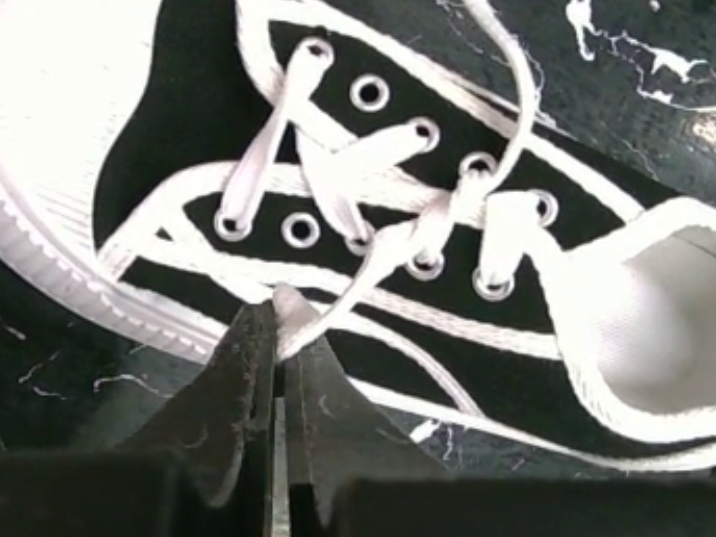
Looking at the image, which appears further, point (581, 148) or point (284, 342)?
point (581, 148)

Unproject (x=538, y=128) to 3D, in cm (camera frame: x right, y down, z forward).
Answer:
(4.1, -3.2, 18.8)

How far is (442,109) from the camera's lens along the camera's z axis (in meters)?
0.183

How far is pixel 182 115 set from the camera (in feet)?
0.592

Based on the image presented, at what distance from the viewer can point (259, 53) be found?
178 mm

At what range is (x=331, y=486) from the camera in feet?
0.244

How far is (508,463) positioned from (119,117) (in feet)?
0.537

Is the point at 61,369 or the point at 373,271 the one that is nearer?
the point at 373,271

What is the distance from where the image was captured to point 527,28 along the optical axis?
259 mm

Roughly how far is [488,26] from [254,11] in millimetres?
89

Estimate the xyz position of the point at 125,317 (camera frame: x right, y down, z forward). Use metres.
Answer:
(-0.055, 0.012, 0.191)

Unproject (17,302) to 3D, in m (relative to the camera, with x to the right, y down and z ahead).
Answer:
(-0.090, 0.009, 0.209)

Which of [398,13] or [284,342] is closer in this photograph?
[284,342]

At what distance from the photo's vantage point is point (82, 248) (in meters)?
0.177

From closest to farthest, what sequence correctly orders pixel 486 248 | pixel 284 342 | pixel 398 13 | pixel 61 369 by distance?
pixel 284 342 < pixel 486 248 < pixel 61 369 < pixel 398 13

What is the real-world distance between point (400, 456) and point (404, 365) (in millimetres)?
114

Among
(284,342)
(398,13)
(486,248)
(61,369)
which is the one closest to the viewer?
(284,342)

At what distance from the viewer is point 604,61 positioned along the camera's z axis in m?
0.270

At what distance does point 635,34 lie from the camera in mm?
274

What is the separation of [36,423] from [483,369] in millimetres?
118

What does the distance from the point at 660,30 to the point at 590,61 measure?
31 mm

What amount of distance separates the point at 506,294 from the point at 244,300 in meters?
0.060

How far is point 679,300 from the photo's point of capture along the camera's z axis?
0.793 feet
